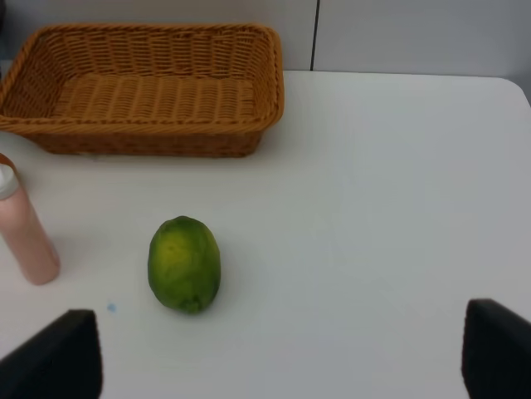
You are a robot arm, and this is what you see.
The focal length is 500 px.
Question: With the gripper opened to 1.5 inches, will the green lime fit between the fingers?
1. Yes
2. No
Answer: 2.

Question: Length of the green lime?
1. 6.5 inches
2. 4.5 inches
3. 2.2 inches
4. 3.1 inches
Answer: 4.

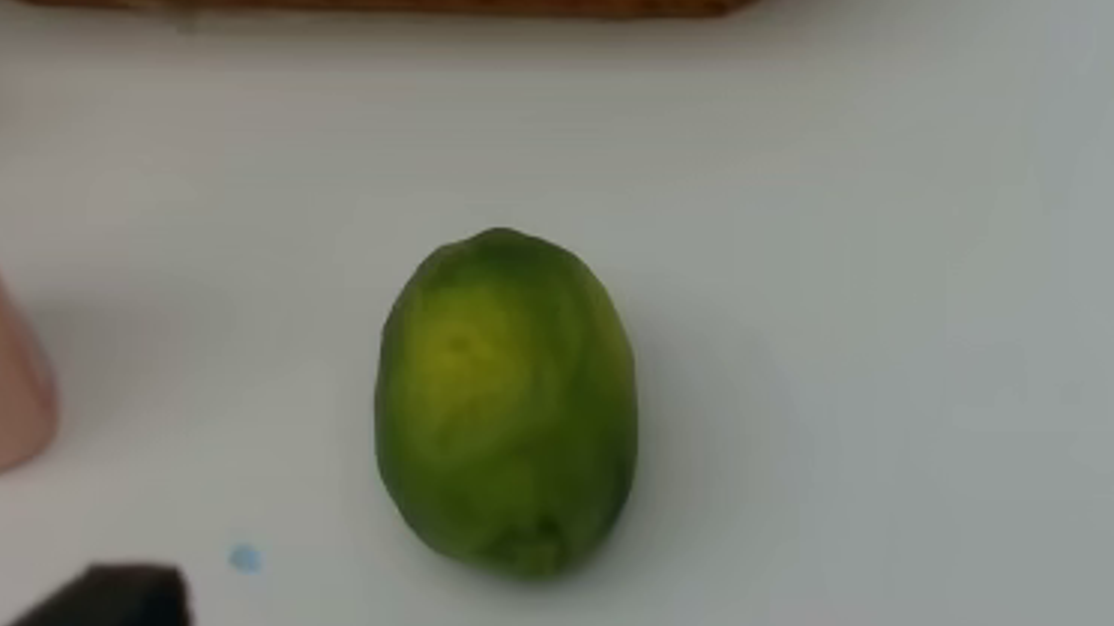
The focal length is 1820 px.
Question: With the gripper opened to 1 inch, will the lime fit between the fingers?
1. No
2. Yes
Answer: 1.

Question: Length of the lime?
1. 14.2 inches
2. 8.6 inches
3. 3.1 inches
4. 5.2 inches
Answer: 3.

